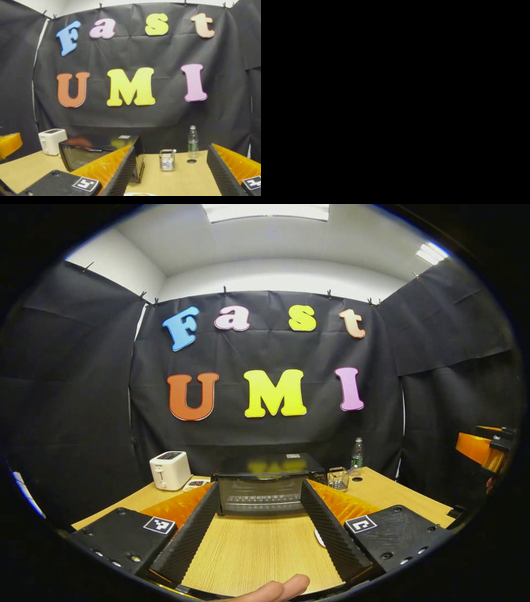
**Judging from the image, how far is the oven at 91,153 from pixel 172,129? I need it in centimetres. Roughly is fine. Reply in plain English.**
The oven at 91,153 and pixel 172,129 are 61 cm apart.

**What's the distance from my viewpoint to the oven at 91,153? I need it in centimetres. Roughly is fine. Reply in plain English.**
In camera coordinates, the oven at 91,153 has a depth of 56 cm.

**how much deeper in the frame is pixel 230,7 than pixel 90,155
I need it in centimetres. Roughly is fine. Reply in plain English.**
The depth offset of pixel 230,7 relative to pixel 90,155 is 48 cm.

**Find the distance between pixel 172,129 and the camera. I need it in centimetres. Roughly is fine. Reply in plain English.**
Relative to the camera, pixel 172,129 sits at a depth of 96 cm.

